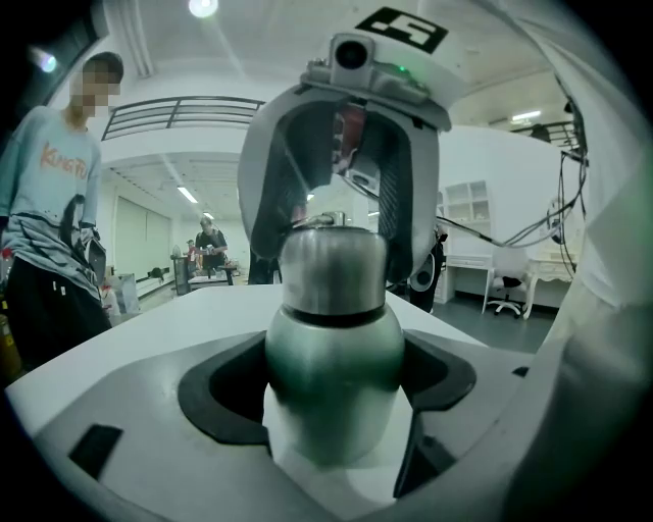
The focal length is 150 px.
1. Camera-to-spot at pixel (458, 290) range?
2.83 meters
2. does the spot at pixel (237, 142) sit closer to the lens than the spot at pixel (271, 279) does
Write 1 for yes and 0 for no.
0
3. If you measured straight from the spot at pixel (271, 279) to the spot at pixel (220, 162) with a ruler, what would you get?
2.73 meters
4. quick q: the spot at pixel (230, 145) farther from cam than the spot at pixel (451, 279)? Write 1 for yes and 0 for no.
0
